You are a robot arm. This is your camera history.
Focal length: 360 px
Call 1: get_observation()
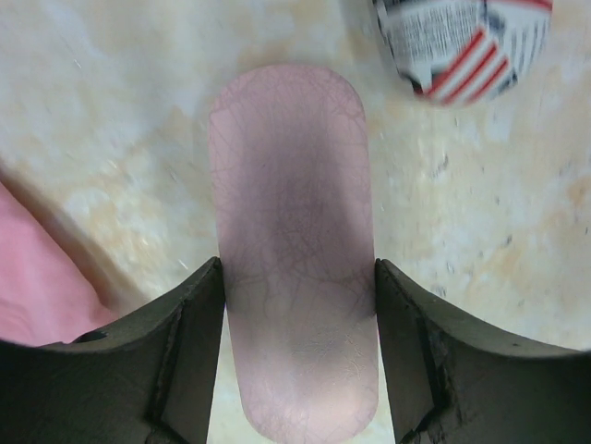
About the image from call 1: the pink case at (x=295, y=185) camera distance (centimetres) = 13.3
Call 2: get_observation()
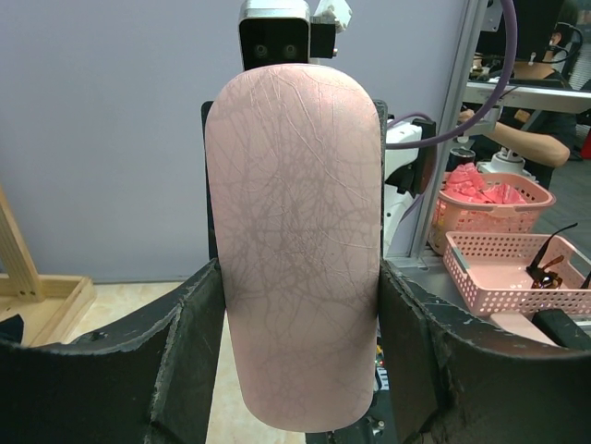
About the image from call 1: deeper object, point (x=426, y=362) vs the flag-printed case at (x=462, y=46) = flag-printed case at (x=462, y=46)
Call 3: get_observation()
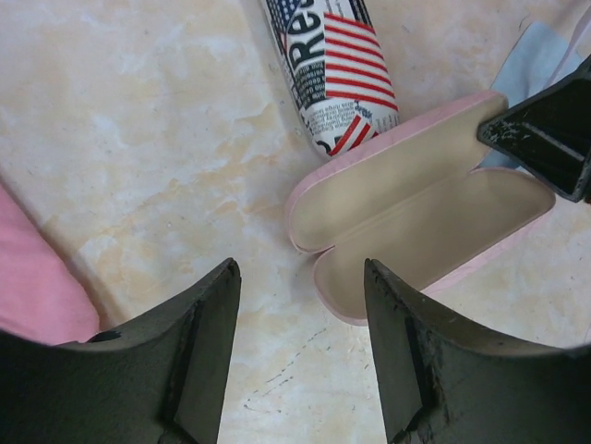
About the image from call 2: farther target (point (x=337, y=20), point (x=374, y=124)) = point (x=337, y=20)
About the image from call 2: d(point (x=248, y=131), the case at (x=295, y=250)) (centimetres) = 4.2
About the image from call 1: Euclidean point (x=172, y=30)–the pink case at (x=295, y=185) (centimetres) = 8.1
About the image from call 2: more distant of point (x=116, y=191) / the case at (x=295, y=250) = point (x=116, y=191)
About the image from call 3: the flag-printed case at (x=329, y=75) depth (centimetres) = 20.9
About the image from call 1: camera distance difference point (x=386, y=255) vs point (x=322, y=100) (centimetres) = 4.3
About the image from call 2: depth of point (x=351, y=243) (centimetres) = 12.3
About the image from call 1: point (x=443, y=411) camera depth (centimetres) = 7.7
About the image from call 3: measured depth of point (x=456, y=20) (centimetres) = 27.2
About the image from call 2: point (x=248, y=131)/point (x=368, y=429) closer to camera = point (x=248, y=131)
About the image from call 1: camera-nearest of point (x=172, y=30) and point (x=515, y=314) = point (x=172, y=30)
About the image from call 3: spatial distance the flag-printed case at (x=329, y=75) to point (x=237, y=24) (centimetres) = 8.1
